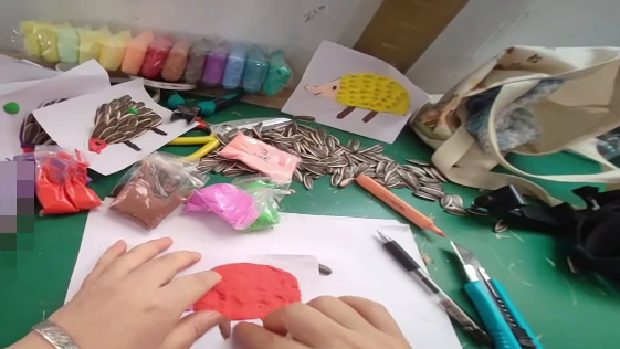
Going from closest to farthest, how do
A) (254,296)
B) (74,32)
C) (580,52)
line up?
(254,296) → (74,32) → (580,52)

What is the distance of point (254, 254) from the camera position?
281mm

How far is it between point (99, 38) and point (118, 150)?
188 mm

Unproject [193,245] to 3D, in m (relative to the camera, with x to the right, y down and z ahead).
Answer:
(-0.093, 0.076, 0.265)

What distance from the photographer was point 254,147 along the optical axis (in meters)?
0.381

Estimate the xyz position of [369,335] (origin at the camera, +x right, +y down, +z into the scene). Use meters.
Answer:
(0.033, 0.116, 0.192)

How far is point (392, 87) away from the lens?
0.485 metres

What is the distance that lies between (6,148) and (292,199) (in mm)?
280

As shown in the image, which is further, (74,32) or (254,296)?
(74,32)

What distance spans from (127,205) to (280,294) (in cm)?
15.7

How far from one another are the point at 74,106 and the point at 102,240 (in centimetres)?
17.7

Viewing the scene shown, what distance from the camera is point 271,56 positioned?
0.467 m

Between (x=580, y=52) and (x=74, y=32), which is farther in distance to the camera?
(x=580, y=52)

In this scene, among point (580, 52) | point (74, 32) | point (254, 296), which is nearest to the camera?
point (254, 296)

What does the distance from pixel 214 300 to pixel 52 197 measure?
0.172 metres

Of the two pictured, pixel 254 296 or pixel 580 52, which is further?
pixel 580 52

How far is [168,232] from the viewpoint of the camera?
0.265m

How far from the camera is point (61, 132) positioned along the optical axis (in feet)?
0.902

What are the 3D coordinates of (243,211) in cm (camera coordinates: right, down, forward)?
(-5.3, 3.9, 28.2)

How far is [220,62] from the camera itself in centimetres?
42.4

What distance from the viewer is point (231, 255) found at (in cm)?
27.2

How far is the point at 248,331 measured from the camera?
0.690 ft

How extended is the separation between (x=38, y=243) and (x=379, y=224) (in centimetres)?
31.4
